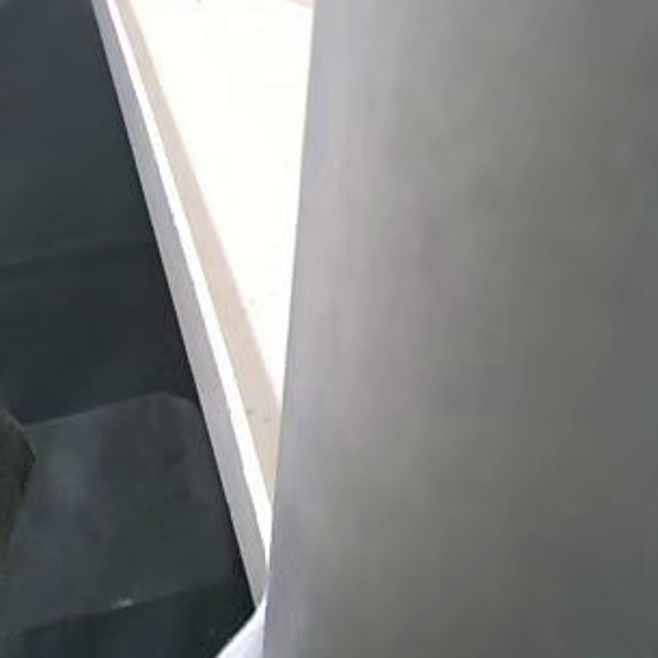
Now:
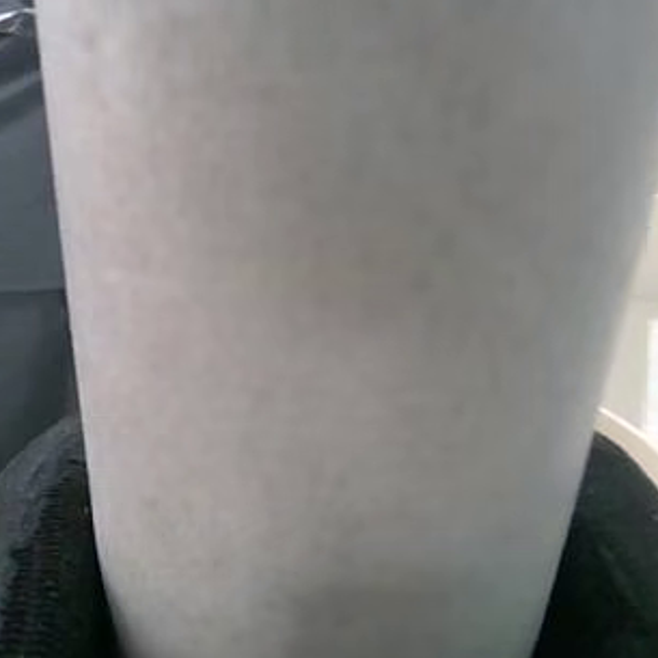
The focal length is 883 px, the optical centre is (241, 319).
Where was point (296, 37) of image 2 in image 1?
out of view
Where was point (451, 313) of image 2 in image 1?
out of view
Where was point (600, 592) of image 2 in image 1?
on the gripper
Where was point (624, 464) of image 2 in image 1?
on the gripper
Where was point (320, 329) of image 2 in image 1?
out of view
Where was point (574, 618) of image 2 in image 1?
on the gripper
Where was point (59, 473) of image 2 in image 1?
on the gripper
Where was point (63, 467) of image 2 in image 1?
on the gripper
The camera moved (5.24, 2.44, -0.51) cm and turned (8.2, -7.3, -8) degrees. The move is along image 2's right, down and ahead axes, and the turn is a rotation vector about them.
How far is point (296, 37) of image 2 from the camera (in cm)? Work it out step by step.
Same point in image 1: out of view, so can't triangulate
Depth by eye: about 4.9 cm
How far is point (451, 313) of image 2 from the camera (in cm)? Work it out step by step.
Same point in image 1: out of view, so can't triangulate
Depth by eye: about 5.1 cm
